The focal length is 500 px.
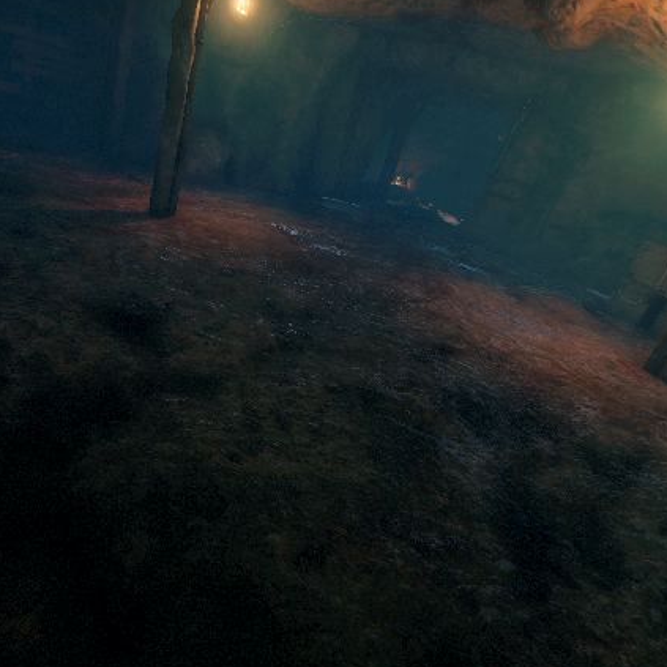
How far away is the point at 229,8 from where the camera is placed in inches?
515

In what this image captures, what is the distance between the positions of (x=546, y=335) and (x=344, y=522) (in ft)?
22.6

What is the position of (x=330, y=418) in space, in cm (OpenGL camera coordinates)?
(-5, -73, -427)

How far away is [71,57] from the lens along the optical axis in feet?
41.4

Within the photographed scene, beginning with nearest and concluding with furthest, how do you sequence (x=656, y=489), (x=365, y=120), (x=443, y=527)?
(x=443, y=527) → (x=656, y=489) → (x=365, y=120)

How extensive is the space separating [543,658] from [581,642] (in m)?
0.33

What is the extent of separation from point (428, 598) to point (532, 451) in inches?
102

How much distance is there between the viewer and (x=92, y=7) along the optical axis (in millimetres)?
12007

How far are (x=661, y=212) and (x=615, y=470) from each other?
1355cm

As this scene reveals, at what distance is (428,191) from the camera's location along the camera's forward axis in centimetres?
2692

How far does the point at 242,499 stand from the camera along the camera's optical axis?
9.57 ft

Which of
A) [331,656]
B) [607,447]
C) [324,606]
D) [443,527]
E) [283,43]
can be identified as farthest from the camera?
[283,43]

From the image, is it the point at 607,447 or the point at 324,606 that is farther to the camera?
the point at 607,447

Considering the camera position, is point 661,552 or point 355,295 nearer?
point 661,552

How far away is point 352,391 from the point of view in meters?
4.84

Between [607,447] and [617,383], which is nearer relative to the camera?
[607,447]

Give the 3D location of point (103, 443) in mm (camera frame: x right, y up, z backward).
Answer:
(-1492, -718, -3064)

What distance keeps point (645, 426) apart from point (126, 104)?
14.7 m

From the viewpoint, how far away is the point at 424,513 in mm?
3517

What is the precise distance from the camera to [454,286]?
10067 mm

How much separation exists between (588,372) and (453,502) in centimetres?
479

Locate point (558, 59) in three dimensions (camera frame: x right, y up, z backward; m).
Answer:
(5.64, 6.96, -14.20)

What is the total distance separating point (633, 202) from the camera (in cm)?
1613
